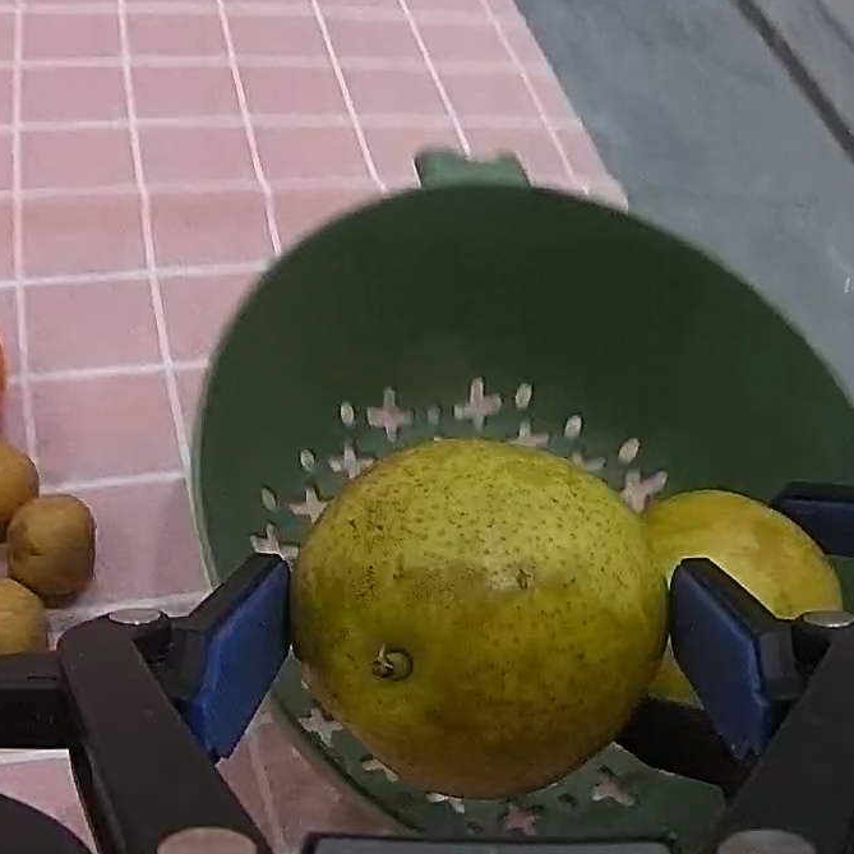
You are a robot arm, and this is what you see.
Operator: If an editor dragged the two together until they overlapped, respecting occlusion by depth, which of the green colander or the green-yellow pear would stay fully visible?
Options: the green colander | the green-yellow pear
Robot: the green-yellow pear
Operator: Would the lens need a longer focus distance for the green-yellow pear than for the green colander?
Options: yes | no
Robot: no
